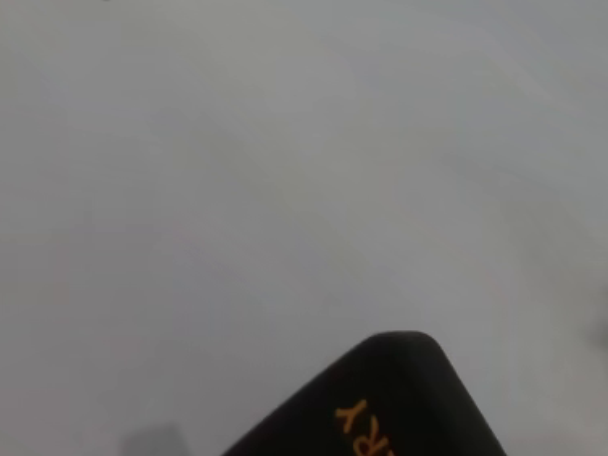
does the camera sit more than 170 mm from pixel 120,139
Yep.

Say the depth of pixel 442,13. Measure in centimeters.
45 cm.

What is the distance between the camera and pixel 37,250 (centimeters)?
27 cm.

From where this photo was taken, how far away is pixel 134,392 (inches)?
10 in.

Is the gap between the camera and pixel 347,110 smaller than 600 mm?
Yep.

